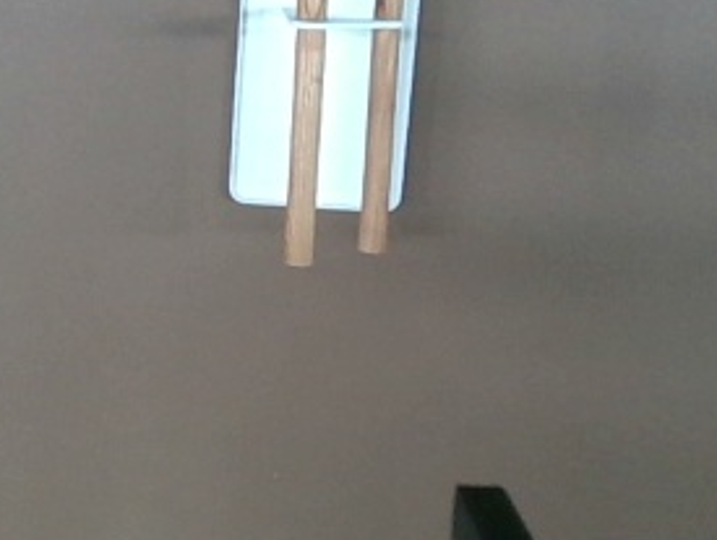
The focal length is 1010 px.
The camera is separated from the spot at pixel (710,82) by 637 millimeters.
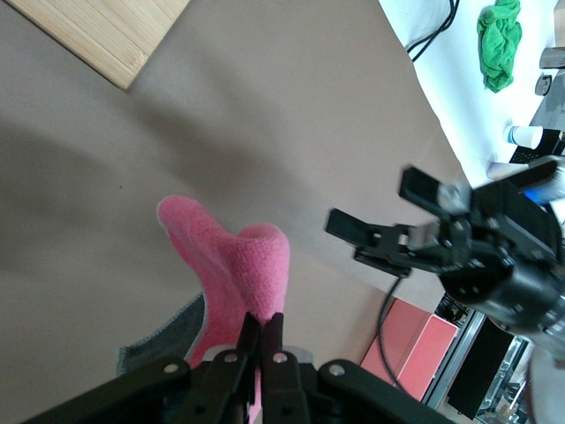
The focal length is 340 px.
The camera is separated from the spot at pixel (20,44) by 291 millimeters.
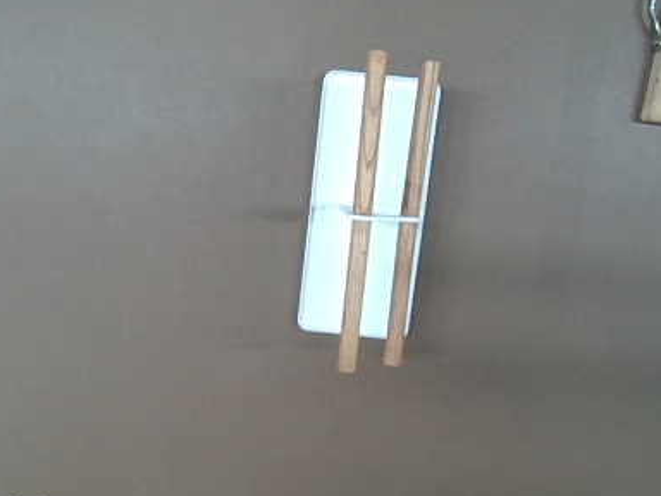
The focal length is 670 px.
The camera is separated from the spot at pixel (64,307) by 626 millimeters.
